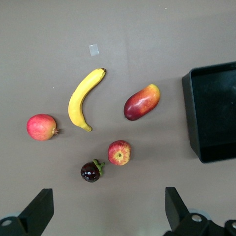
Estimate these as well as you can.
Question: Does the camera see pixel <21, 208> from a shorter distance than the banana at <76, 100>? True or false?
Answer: false

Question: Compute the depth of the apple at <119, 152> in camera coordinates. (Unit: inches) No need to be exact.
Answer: Estimated at 21 in.

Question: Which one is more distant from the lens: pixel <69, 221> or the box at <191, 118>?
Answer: Looks like pixel <69, 221>.

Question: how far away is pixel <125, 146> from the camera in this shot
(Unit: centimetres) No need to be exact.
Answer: About 54 cm.

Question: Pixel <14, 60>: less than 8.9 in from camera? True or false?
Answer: false

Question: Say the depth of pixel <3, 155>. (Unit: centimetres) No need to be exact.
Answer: 61 cm, roughly.

